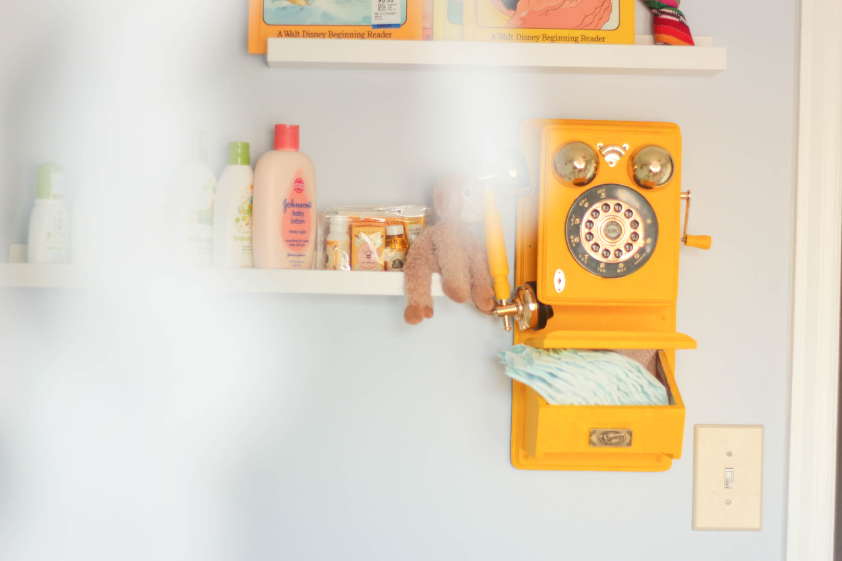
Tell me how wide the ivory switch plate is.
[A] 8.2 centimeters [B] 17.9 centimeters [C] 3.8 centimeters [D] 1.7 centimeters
A
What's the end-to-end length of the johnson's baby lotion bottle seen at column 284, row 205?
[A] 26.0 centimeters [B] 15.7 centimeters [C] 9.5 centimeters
B
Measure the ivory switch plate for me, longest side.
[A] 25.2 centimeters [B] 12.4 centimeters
B
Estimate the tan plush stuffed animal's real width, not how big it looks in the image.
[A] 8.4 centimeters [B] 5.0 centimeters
A
